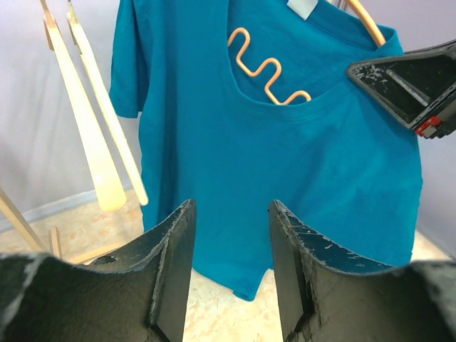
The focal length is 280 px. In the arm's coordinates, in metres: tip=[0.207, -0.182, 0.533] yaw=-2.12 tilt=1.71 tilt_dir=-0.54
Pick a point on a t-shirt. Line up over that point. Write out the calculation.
T-shirt: pixel (331, 156)
Spot straight below the gripper: below the image
Gap right in the image ~ 0.108 m
Gap up in the image ~ 0.135 m
Image right, in the arm's axes = (cos(yaw), sin(yaw)) = (cos(-2.12), sin(-2.12)) = (-0.522, -0.853)
Image up, in the arm's axes = (-sin(yaw), cos(yaw)) = (0.853, -0.522)
Move = gap right * image right + gap up * image up = 0.108 * (-0.522, -0.853) + 0.135 * (0.853, -0.522) = (0.059, -0.163) m
Target = tip + move = (0.207, -0.182) + (0.059, -0.163) = (0.266, -0.345) m
Distance to move = sqrt(0.059**2 + (-0.163)**2) = 0.173 m
Lined up to begin with (within 0.02 m)? 0.173 >= 0.02, so no
